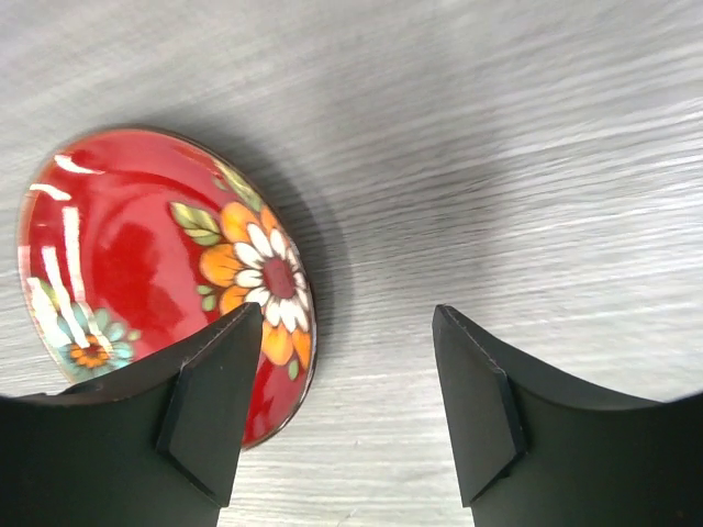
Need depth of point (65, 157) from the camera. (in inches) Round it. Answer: 7 in.
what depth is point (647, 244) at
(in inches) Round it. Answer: 6 in.
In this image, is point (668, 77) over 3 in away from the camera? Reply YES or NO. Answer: YES.
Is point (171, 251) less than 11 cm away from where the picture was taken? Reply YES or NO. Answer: NO.
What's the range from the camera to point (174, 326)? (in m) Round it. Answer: 0.21 m.
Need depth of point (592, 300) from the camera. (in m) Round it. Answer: 0.16 m.
